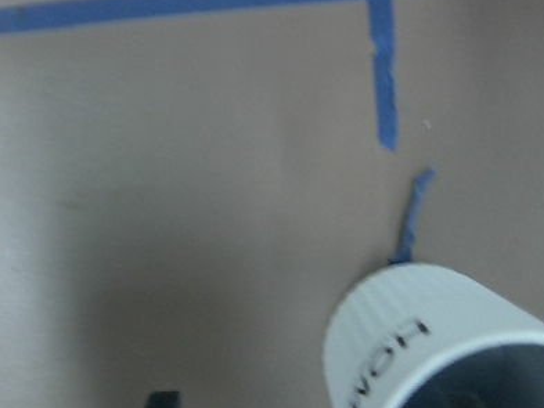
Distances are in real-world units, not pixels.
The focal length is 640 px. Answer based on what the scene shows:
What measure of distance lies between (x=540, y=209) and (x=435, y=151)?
0.164 ft

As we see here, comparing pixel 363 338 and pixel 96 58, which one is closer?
pixel 363 338

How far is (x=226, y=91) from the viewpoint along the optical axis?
0.250 metres

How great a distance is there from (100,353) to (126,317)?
19 mm

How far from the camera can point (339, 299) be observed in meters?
0.265

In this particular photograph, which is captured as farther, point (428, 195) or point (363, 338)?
point (428, 195)

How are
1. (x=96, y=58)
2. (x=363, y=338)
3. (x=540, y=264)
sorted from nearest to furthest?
(x=363, y=338) → (x=96, y=58) → (x=540, y=264)

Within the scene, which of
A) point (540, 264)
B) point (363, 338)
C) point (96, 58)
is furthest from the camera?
point (540, 264)

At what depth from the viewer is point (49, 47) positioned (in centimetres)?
24.5

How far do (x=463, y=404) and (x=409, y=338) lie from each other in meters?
0.045

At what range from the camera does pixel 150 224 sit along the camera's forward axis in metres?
0.256

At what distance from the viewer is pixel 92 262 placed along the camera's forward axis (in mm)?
257

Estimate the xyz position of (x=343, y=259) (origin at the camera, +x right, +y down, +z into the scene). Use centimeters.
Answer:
(2.9, 2.3, 26.2)

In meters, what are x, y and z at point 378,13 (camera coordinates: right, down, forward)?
(0.041, -0.074, 0.249)

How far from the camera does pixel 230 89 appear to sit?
250 mm

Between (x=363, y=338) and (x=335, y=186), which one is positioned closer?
(x=363, y=338)

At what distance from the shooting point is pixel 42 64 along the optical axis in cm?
24.6

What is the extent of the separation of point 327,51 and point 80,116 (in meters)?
0.100

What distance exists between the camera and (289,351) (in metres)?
0.267

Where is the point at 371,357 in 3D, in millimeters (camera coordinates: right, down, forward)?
(31, 48, 201)

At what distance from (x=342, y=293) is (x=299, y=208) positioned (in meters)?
0.040

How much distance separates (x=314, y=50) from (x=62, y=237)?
0.124 metres

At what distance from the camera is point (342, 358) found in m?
0.229
